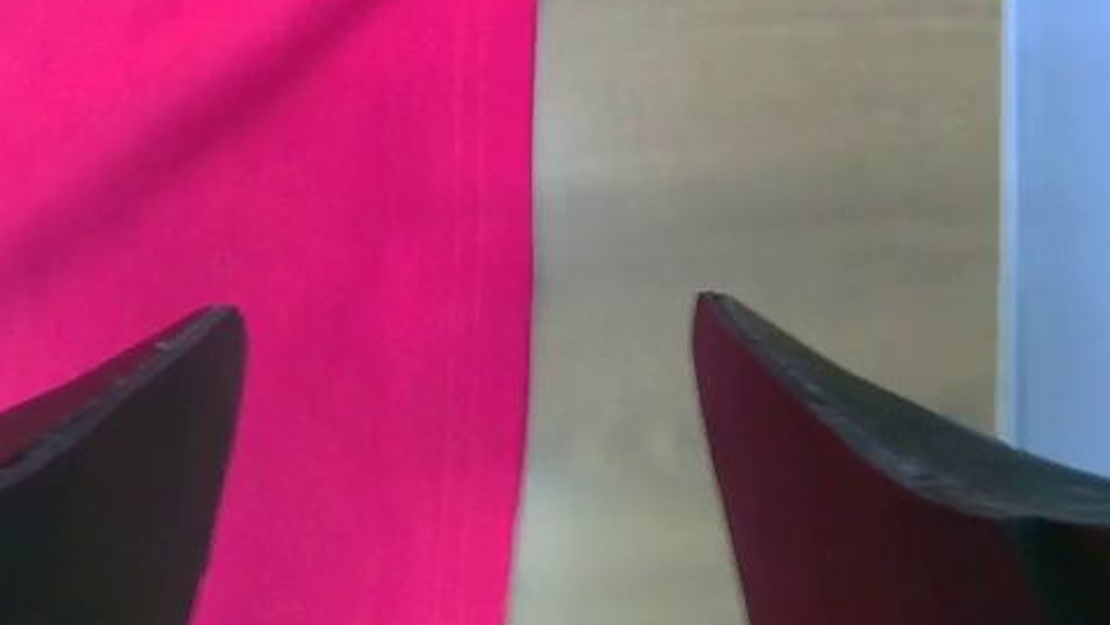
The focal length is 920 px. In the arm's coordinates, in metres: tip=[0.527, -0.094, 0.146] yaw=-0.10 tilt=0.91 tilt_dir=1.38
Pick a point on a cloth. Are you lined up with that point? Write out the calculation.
Cloth: at (82, 91)
Where the gripper would land if it went straight down: (436, 279)
Offset right in the image ~ -0.095 m
Offset up in the image ~ 0.053 m
Image right, in the arm's axes = (cos(yaw), sin(yaw)) = (cos(-0.10), sin(-0.10)) = (0.995, -0.100)
Image up, in the arm's axes = (-sin(yaw), cos(yaw)) = (0.100, 0.995)
Move = offset right * image right + offset up * image up = -0.095 * (0.995, -0.100) + 0.053 * (0.100, 0.995) = (-0.089, 0.062) m
New position = tip + move = (0.527, -0.094) + (-0.089, 0.062) = (0.438, -0.032) m
Length of the move = sqrt((-0.089)**2 + 0.062**2) = 0.108 m
Lined up (within 0.02 m)? 0.108 >= 0.02, so no
